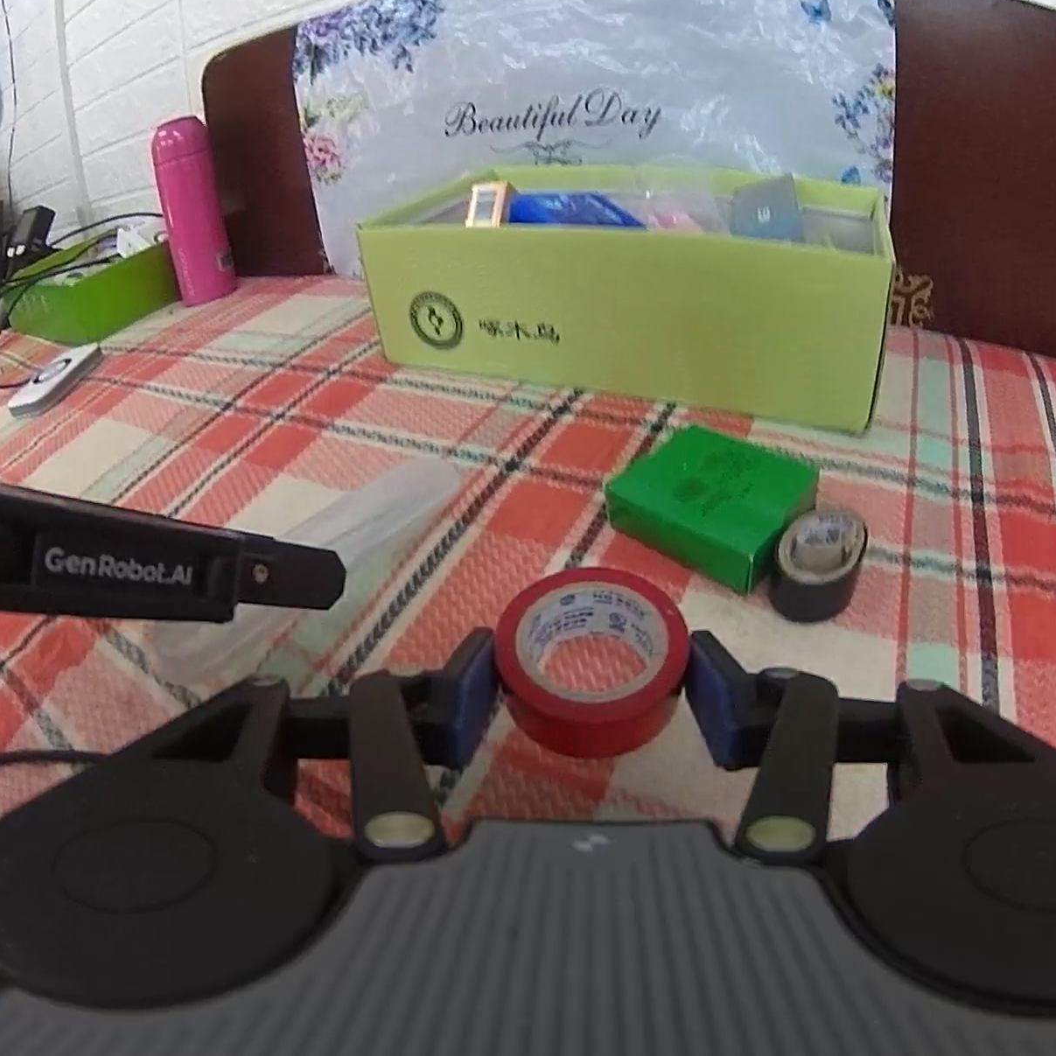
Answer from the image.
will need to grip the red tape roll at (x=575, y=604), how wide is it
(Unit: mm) 38
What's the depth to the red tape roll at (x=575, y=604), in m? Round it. 0.14
